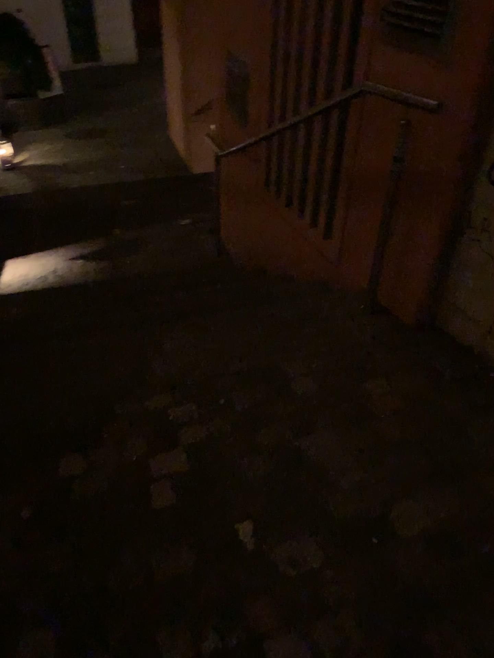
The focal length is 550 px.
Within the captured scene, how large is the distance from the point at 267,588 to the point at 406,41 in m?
1.84

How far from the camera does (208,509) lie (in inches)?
58.5

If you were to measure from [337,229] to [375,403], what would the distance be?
983 mm

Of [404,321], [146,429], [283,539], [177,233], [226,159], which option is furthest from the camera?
[177,233]

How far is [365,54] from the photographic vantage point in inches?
82.0

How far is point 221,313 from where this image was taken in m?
2.36

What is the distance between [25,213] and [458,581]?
4.57 meters

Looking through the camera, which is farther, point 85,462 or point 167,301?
point 167,301

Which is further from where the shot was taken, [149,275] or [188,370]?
[149,275]

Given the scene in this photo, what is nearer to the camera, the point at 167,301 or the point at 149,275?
the point at 167,301

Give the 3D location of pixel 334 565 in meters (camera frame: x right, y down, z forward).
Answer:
(0.22, 0.59, 1.34)

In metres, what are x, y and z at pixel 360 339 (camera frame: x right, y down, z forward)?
(0.45, 0.07, 2.16)

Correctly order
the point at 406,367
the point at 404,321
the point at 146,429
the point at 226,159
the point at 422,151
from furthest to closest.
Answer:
the point at 226,159 → the point at 404,321 → the point at 406,367 → the point at 422,151 → the point at 146,429

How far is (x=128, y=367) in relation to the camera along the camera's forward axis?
203 centimetres

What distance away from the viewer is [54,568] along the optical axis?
134 centimetres

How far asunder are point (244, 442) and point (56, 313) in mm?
1529

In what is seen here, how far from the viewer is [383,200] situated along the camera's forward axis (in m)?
2.14

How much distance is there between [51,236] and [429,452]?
12.3 feet

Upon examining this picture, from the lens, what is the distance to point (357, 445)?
5.50 feet

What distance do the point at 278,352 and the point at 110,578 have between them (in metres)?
1.02

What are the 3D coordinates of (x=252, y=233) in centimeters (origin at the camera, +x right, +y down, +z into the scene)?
(4, -56, 347)

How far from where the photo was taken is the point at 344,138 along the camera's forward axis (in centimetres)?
231

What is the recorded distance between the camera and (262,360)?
6.73 feet
